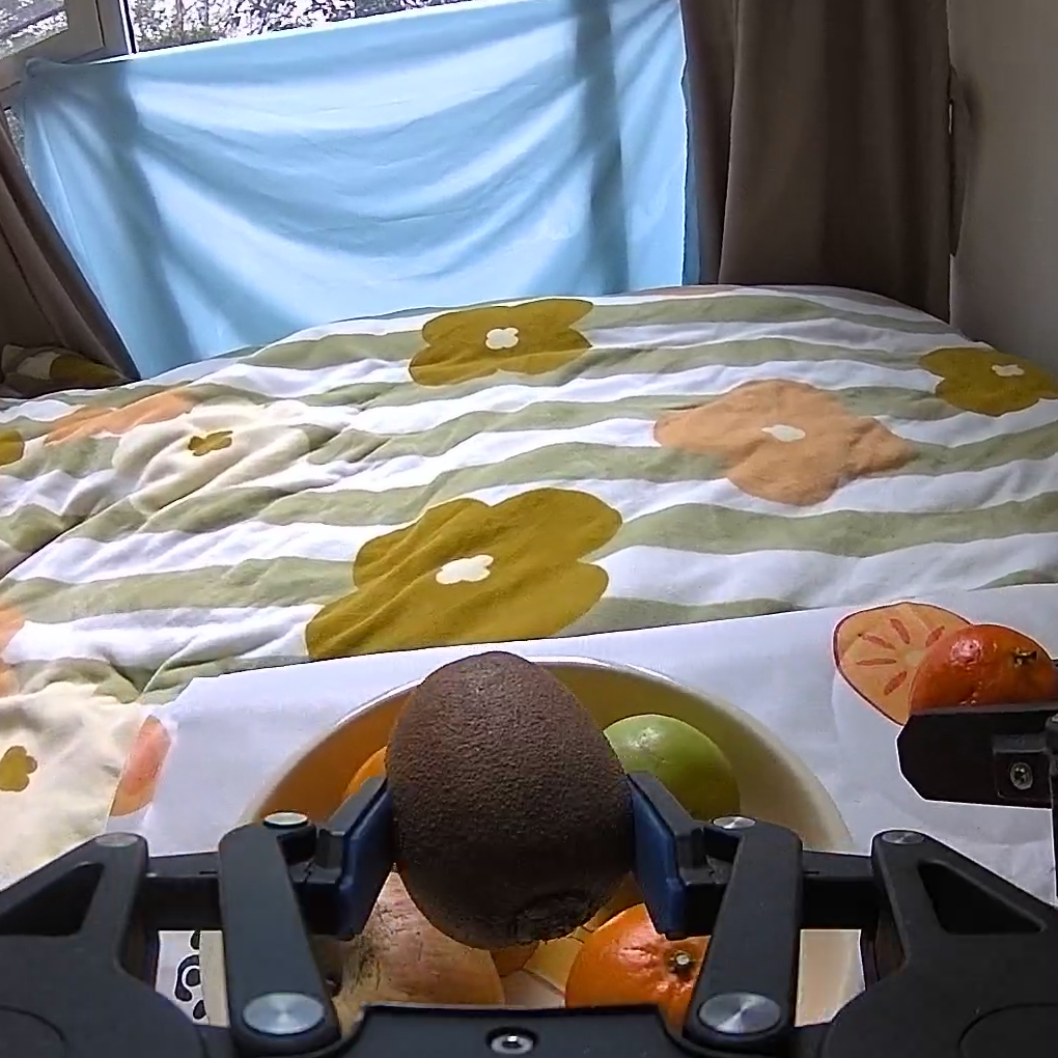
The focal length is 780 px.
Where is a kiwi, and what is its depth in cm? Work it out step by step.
Position in the image: (510, 792)
Opposite edges: (394, 814), (626, 782)
Span in the image = sqrt((626 - 394)^2 + (814 - 782)^2) = 234 px
True span: about 4.2 cm
Depth = focal length * true span / span in the image = 780 * 4.2 / 234 = 14.0 cm
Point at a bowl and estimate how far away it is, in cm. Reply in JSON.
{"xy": [775, 783], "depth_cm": 23.9}
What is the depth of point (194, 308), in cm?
139.7
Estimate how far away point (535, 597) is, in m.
0.640
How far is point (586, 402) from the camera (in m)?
0.919
